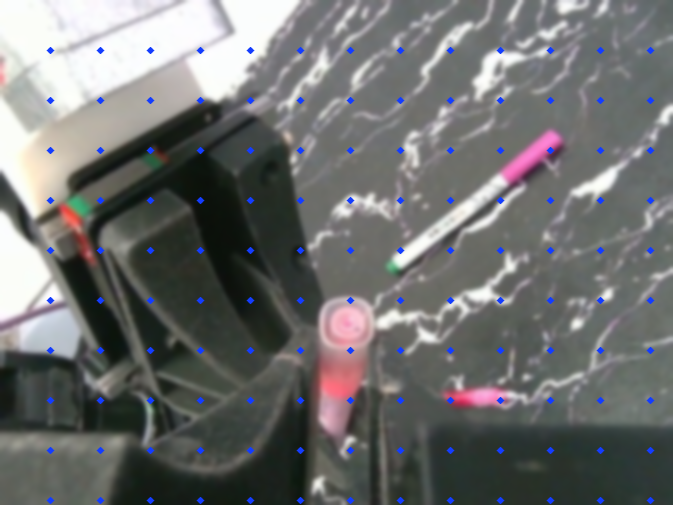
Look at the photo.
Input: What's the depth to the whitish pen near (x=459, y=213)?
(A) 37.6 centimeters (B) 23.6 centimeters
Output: A
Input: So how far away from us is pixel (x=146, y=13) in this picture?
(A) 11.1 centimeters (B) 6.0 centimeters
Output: A
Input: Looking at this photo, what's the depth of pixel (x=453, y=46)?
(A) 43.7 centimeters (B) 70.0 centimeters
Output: A
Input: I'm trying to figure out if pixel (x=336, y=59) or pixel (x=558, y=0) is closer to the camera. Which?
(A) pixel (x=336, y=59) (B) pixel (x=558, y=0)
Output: B
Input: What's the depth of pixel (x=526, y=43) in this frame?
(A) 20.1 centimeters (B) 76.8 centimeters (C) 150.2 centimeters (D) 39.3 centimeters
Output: D
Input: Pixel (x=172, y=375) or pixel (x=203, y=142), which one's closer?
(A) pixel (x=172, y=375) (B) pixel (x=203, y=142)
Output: B
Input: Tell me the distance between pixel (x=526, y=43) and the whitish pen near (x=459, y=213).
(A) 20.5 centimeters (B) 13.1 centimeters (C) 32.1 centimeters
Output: B
